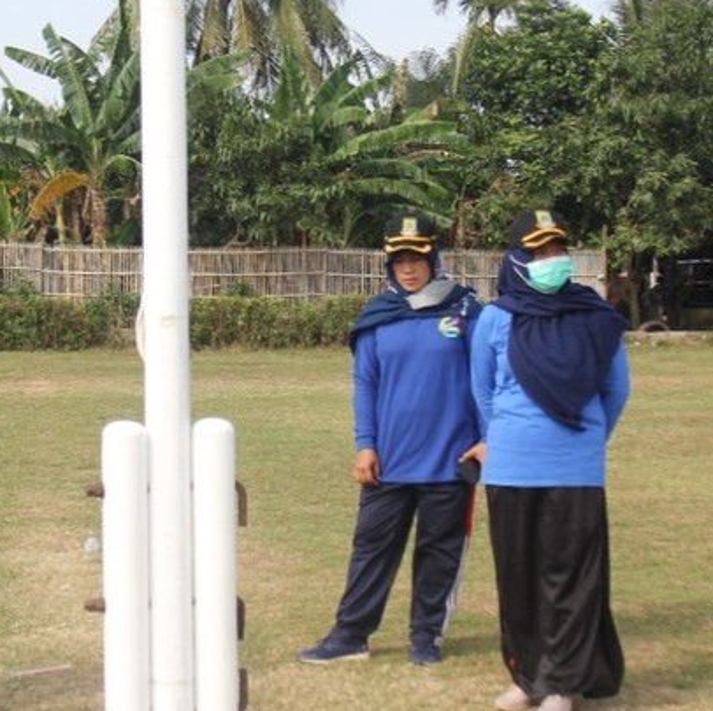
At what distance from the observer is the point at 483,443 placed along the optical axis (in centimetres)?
657

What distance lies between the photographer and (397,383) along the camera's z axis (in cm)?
674

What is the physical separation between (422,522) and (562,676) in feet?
3.54

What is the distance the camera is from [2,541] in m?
9.59

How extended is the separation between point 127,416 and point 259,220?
1302 cm

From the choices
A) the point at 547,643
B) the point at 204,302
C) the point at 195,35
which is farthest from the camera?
the point at 195,35

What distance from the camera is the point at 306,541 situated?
9.78 meters

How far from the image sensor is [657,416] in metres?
17.1

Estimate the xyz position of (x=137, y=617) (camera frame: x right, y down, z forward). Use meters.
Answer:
(-0.59, 0.71, 4.54)

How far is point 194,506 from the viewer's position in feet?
15.1

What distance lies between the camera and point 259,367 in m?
23.9

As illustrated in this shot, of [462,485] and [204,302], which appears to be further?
[204,302]

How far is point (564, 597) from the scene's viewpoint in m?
5.94

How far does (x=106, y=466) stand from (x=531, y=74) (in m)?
27.3

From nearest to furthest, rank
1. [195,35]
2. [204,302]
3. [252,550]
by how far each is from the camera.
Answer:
[252,550] → [204,302] → [195,35]

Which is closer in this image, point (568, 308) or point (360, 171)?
point (568, 308)

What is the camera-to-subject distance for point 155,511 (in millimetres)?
4557

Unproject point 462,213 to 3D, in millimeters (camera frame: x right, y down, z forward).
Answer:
(1980, -2661, 31687)

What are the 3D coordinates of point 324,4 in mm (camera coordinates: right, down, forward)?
(-658, -7119, 34111)

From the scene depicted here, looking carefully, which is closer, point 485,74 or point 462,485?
point 462,485

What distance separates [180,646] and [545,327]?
2038 mm

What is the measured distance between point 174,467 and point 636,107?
25.2m

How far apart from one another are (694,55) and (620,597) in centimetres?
2199
